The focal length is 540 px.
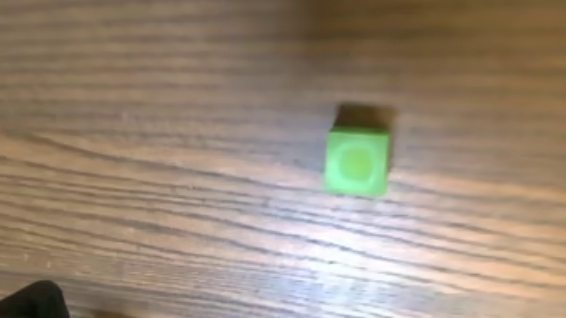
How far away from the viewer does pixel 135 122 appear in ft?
0.86

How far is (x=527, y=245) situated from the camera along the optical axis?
0.779ft

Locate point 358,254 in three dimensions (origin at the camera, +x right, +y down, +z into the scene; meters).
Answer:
(0.036, 0.045, 0.252)

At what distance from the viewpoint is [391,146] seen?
0.24 meters

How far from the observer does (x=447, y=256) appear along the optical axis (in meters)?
0.24

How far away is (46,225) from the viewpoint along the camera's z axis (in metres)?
0.28

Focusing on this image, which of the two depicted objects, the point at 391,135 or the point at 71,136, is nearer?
the point at 391,135

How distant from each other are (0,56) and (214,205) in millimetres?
127

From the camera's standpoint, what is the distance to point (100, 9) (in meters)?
0.26

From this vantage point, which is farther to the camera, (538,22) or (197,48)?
(197,48)

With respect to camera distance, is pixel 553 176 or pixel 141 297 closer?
pixel 553 176

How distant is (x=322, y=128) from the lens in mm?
246

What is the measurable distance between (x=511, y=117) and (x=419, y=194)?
53mm

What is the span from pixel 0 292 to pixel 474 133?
25.1 centimetres

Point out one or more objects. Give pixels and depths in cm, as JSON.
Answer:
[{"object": "green cube", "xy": [356, 158], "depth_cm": 21.8}]

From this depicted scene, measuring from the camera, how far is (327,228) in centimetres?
25.3

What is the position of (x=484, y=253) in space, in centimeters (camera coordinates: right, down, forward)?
(9.3, 4.4, 24.1)

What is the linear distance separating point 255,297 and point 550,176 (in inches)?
5.88
